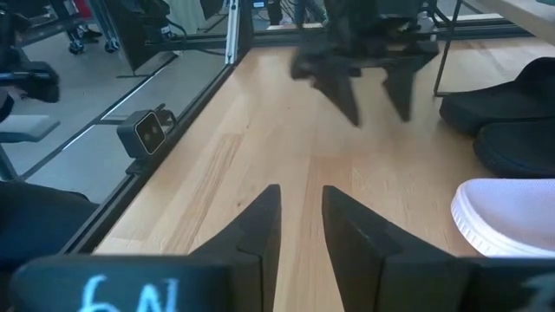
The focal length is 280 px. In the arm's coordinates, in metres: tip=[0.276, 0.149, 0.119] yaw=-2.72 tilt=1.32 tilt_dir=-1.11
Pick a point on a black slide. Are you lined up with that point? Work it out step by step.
Black slide: at (517, 100)
Going straight down, the gripper lands: below the image
Gap right in the image ≈ 0.257 m
Gap up in the image ≈ 0.223 m
Image right, in the arm's axes = (cos(yaw), sin(yaw)) = (cos(-2.72), sin(-2.72)) = (-0.912, -0.409)
Image up, in the arm's axes = (-sin(yaw), cos(yaw)) = (0.409, -0.912)
Move = gap right × image right + gap up × image up = 0.257 × (-0.912, -0.409) + 0.223 × (0.409, -0.912) = (-0.143, -0.308) m
Goal = tip + move = (0.276, 0.149) + (-0.143, -0.308) = (0.133, -0.159) m
Length of the move = √((-0.143)² + (-0.308)²) = 0.340 m
Lined up (within 0.02 m)? 0.340 ≥ 0.02, so no
